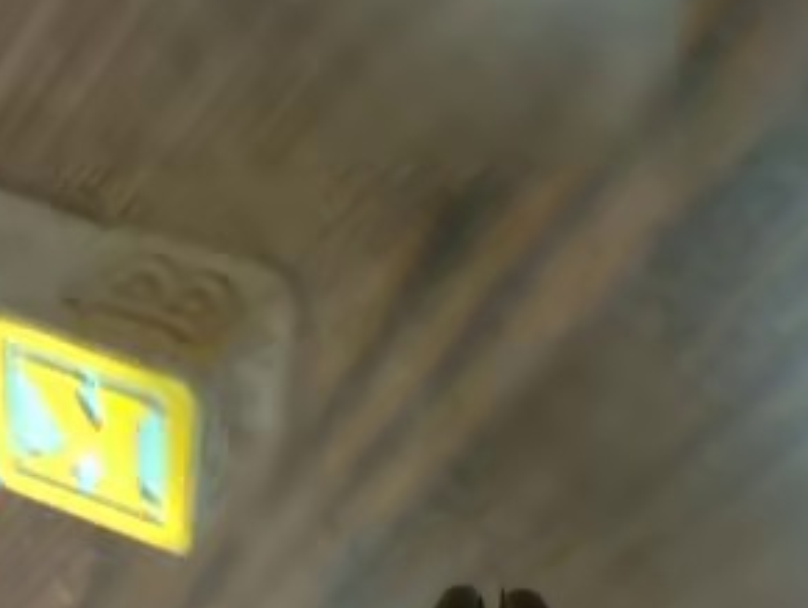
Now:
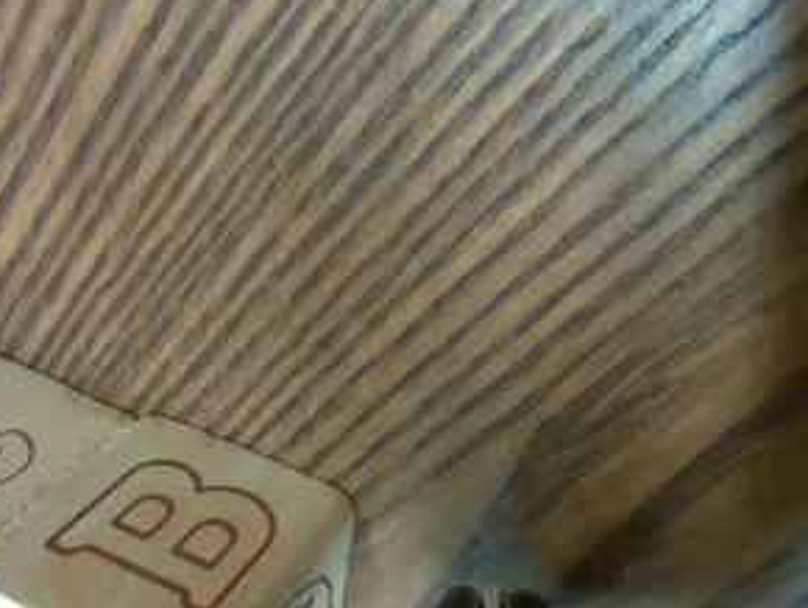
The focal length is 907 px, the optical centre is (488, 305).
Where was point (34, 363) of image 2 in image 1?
[28, 189]
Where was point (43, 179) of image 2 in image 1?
[37, 28]
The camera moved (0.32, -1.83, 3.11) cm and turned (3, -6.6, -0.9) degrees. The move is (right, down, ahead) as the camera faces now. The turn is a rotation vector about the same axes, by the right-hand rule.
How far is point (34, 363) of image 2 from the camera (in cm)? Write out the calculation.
Match in image 1: (28, 189)
Lens distortion: small
Without the rotation = (28, 189) rotated by (-3, 6.6, 0.9) degrees = (156, 235)
Parallax in y = 235 - 363 = -128 px
Pixels from centre = 235 - 305 = -70 px
Depth = (focal length × move down - pixels from centre × move ahead) / parallax = (907 × (-1.83) - (-70) × 3.11) / (-128) = (-1659.81 - (-217.7)) / (-128) = -1442.11 / (-128) = 11.3 cm
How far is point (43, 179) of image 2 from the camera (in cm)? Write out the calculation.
Match in image 1: (37, 28)
Lens distortion: small
Without the rotation = (37, 28) rotated by (-3, 6.6, 0.9) degrees = (170, 85)
Parallax in x = 170 - 43 = 127 px
Pixels from centre = 170 - 488 = -318 px
Depth = (focal length × move right - pixels from centre × move ahead) / parallax = (907 × 0.32 - (-318) × 3.11) / 127 = (290.24 - (-988.98)) / 127 = 1279.22 / 127 = 10.1 cm
